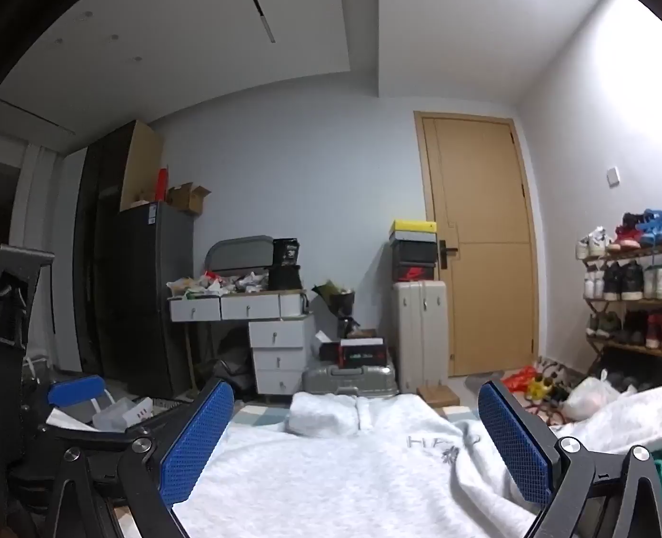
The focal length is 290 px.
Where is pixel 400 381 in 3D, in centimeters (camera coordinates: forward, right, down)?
(145.2, 36.6, 59.3)

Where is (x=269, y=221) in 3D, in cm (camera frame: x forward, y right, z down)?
(206.9, -44.0, -34.5)

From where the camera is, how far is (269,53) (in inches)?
66.42

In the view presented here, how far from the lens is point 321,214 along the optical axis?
202.4 cm

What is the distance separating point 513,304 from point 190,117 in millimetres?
3134

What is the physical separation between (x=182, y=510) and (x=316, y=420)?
304 millimetres

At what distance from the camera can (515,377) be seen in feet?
4.88

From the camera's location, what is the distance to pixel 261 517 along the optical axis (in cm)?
25.1

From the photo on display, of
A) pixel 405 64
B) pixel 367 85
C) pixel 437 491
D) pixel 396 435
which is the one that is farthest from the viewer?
pixel 367 85

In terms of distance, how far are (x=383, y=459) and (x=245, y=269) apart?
179.3 centimetres

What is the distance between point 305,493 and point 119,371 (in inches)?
85.87

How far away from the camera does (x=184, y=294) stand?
1.72 meters

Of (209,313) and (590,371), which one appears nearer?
(590,371)

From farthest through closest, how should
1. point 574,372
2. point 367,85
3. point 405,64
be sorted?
point 367,85 > point 405,64 > point 574,372

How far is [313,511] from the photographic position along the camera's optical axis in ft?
0.88

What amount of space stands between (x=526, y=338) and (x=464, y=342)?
1.740 feet

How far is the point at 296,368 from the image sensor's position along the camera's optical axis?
1.56 meters

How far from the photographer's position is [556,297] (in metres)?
1.62

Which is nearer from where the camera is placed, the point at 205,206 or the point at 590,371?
the point at 590,371

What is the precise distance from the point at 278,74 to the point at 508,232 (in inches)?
84.88

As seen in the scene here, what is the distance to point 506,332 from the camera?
6.024 feet

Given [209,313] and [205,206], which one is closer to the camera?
[209,313]

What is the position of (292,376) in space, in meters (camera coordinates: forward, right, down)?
(1.566, -0.225, 0.599)
